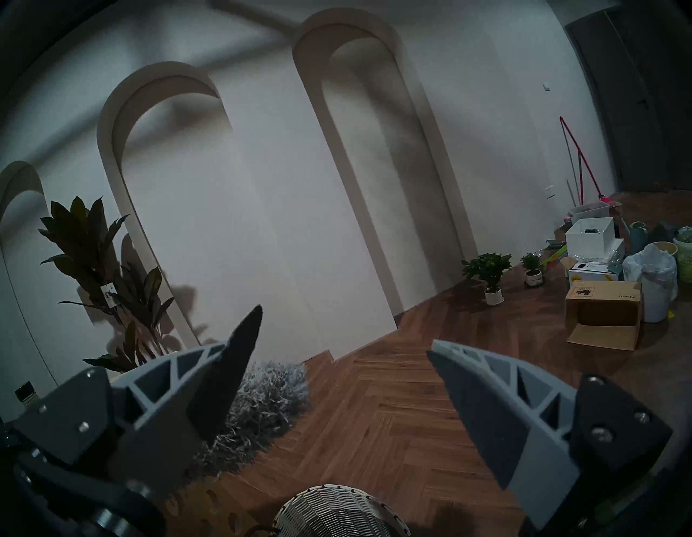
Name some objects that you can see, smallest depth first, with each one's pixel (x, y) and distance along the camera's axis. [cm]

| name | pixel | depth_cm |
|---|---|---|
| white wicker basket | [328, 510] | 58.1 |
| tall dark leafy plant | [84, 236] | 111.4 |
| white box | [592, 271] | 113.0 |
| white box | [594, 238] | 120.5 |
| potted green plant | [531, 262] | 158.2 |
| potted green plant | [489, 268] | 163.3 |

